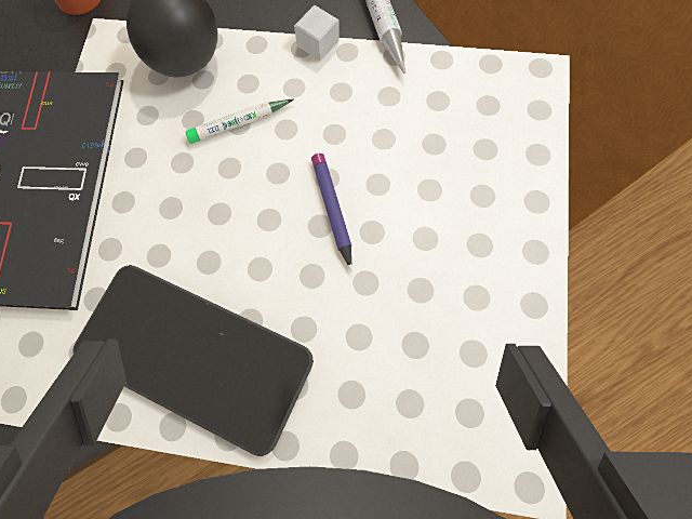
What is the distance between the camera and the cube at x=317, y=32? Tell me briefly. From where the picture was taken, the cube at x=317, y=32 is about 36 cm away.
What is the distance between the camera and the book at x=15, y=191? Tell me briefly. From where the picture was taken, the book at x=15, y=191 is about 34 cm away.
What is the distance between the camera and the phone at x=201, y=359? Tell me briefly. From where the picture was taken, the phone at x=201, y=359 is about 31 cm away.
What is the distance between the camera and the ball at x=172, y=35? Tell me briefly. From where the picture was taken, the ball at x=172, y=35 is about 33 cm away.
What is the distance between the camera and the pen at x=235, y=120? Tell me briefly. From where the picture was taken, the pen at x=235, y=120 is about 36 cm away.
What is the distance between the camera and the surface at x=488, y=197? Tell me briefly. From where the picture was taken, the surface at x=488, y=197 is about 35 cm away.
